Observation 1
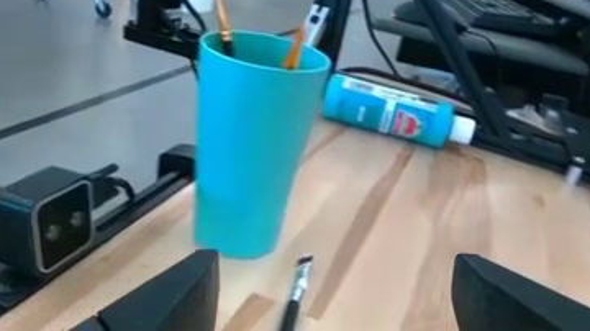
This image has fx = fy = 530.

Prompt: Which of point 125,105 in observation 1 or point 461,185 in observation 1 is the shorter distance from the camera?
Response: Point 461,185 in observation 1

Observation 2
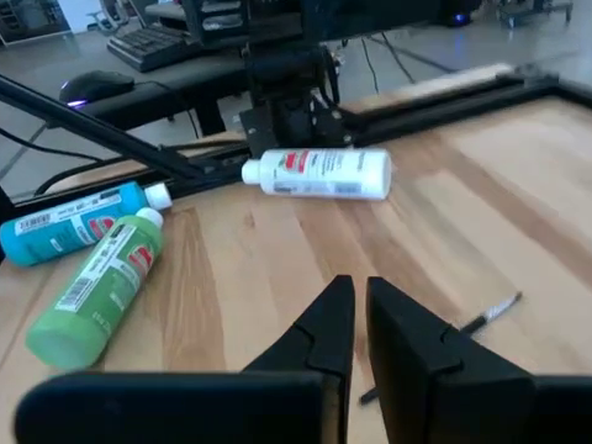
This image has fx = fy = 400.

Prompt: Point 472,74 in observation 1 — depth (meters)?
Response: 0.593 m

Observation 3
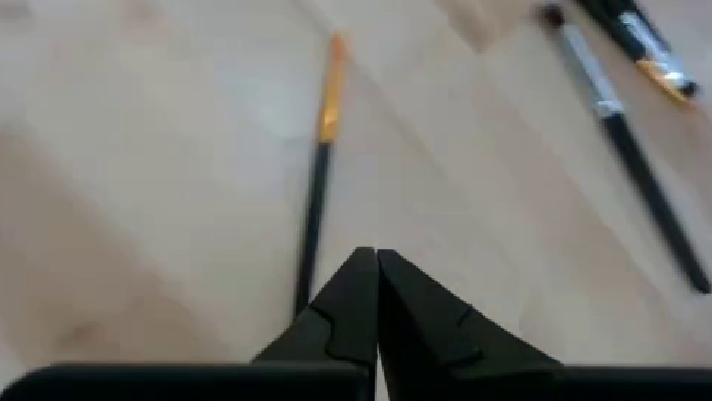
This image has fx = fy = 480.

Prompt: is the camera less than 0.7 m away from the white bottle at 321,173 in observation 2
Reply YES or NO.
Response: YES

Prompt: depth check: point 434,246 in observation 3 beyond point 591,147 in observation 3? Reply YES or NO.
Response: NO

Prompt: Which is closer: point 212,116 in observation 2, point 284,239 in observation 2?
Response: Point 284,239 in observation 2

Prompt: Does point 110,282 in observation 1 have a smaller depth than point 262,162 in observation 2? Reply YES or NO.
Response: YES

